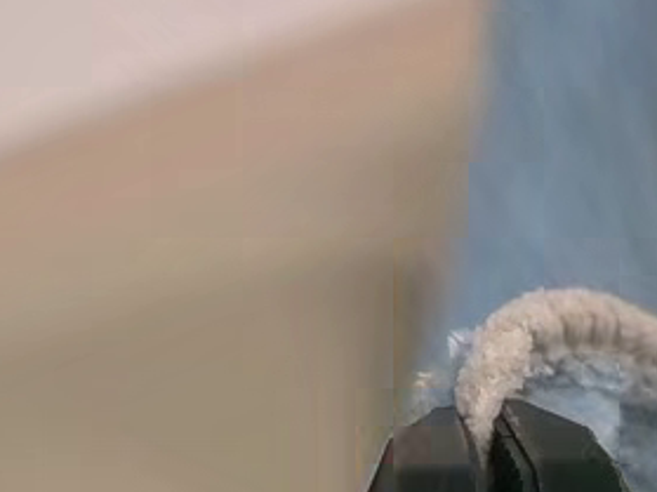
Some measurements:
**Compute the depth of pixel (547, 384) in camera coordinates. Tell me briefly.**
That's 4.6 inches.

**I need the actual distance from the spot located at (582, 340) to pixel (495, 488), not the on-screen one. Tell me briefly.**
~1.6 inches

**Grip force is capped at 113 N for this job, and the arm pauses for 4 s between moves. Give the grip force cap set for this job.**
The grip force is capped at 113 N.

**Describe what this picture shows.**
Dark gripper jaws at the lower right are by a fuzzy, pale beige curved strip in front of a blue surface, with a blurry tan and beige area filling the left side.

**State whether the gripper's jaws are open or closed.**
Closed or nearly closed

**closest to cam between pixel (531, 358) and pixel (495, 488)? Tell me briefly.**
Pretty sure it's pixel (495, 488).

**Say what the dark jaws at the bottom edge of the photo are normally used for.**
Gripping and holding things

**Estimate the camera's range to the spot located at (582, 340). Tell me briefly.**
I'd estimate 4.6 inches.

